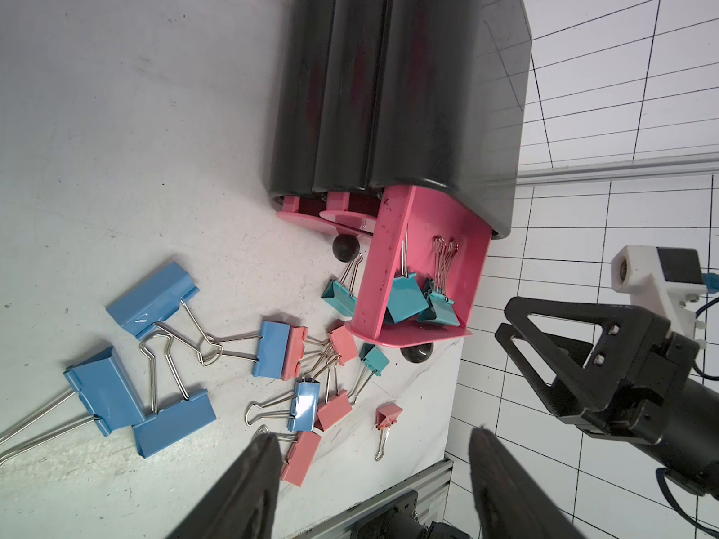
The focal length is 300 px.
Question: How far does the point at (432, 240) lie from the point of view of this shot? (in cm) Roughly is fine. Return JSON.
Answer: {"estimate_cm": 29}

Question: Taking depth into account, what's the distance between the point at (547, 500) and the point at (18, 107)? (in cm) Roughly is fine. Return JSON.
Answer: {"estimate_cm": 28}

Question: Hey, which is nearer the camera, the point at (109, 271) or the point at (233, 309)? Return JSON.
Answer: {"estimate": "point at (109, 271)"}

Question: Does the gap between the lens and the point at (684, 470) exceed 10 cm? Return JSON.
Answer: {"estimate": true}

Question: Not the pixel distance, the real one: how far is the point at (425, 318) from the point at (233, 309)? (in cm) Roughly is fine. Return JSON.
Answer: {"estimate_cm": 17}

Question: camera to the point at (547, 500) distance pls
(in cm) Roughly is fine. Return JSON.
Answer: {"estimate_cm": 6}

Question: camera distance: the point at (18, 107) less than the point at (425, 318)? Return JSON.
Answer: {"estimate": true}

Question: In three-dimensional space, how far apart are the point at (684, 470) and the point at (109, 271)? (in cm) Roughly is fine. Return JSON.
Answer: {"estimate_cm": 37}

